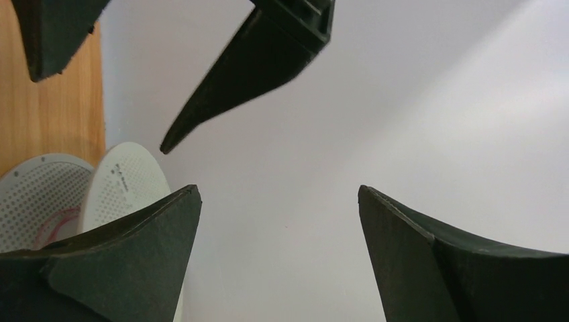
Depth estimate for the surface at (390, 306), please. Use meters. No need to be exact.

Estimated at 0.11 m.

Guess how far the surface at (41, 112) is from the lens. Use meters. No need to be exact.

0.24 m.

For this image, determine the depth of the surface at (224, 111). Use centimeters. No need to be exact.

Somewhere near 11 cm.

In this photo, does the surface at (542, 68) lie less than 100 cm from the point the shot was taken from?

yes

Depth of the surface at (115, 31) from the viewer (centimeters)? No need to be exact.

Roughly 40 cm.

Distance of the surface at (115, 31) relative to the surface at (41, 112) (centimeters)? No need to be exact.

The distance is about 21 cm.

